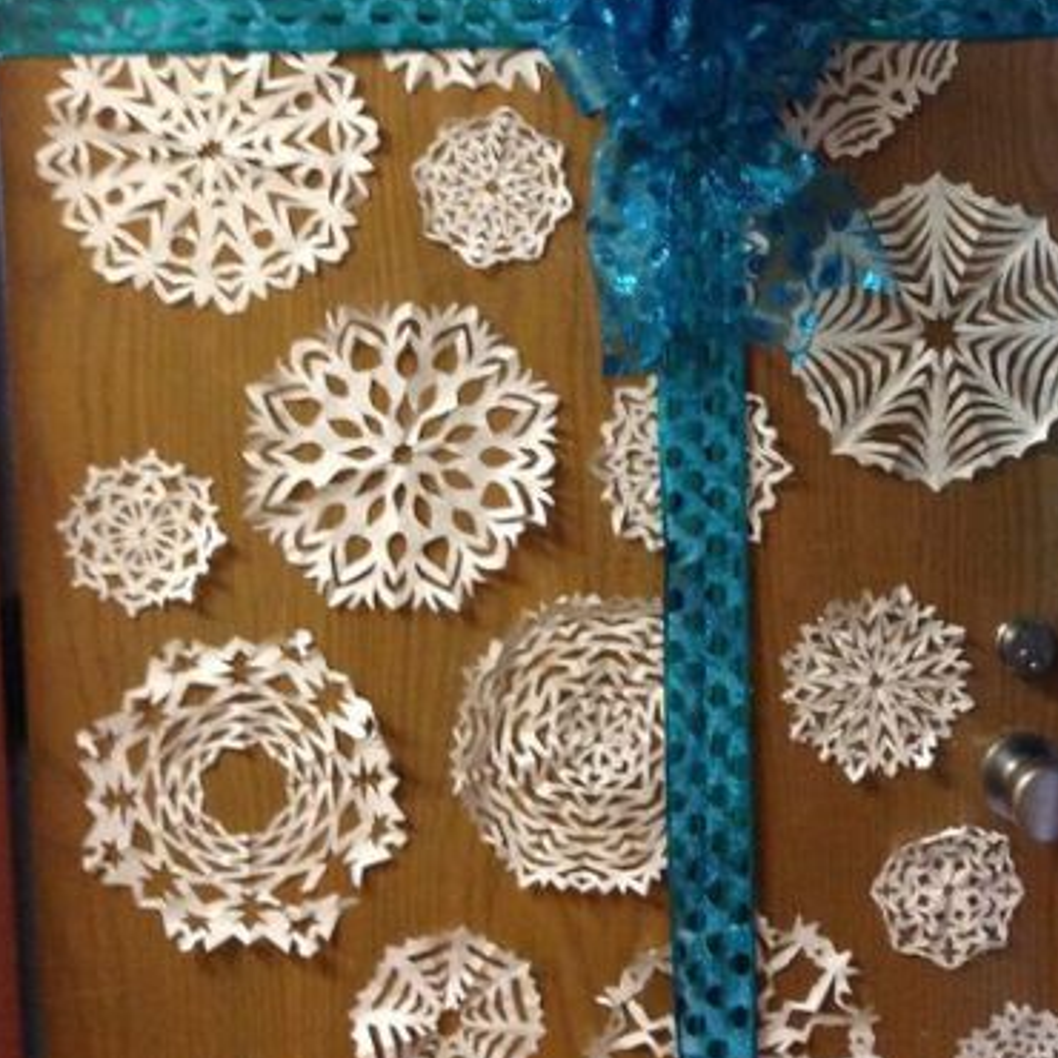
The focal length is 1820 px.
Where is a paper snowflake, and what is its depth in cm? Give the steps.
Pixel: (210, 170)
Endpoints: (38, 164), (370, 178)
Apparent span = sqrt((370 - 38)^2 + (178 - 164)^2) = 332 px
Real span ≈ 26.5 cm
Depth = focal length * real span / apparent span = 1820 * 26.5 / 332 = 145.3 cm
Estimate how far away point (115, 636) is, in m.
1.467
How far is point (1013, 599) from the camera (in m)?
1.513
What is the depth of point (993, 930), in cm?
150.8
